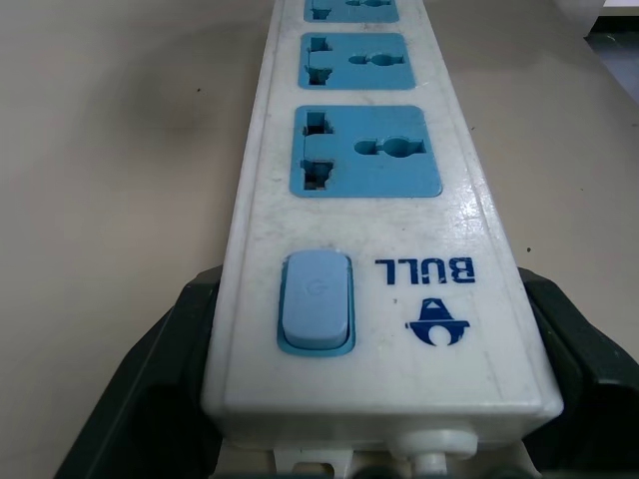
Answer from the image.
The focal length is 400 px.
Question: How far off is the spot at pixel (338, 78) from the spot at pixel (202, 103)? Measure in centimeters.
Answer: about 7.0 cm

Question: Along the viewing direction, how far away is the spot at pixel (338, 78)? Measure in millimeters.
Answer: about 107 mm

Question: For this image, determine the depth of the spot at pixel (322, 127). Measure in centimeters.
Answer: about 9.9 cm

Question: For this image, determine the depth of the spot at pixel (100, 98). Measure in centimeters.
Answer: about 15.7 cm

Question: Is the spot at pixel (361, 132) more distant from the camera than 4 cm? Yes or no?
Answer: yes

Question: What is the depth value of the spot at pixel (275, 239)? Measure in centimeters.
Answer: about 7.5 cm

